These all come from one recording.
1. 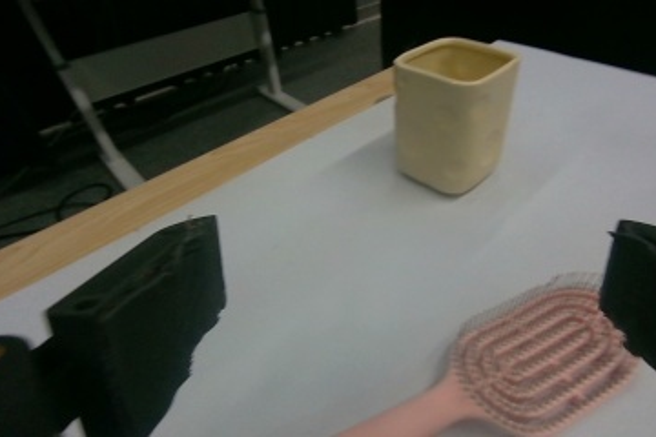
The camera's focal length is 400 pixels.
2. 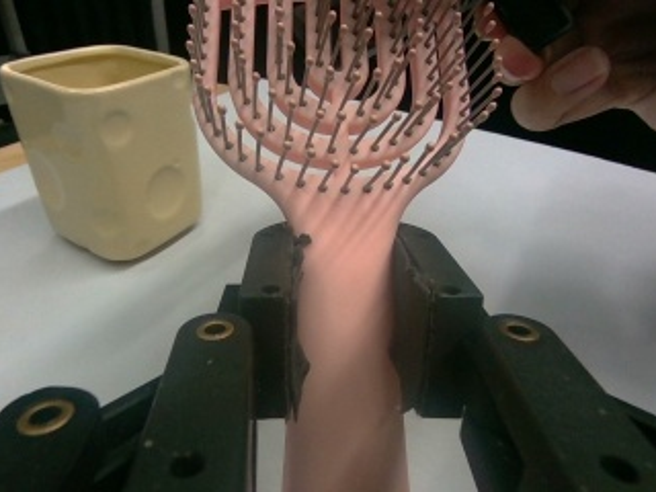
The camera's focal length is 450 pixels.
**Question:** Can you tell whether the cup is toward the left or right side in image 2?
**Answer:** left

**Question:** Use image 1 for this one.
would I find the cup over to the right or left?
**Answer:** right

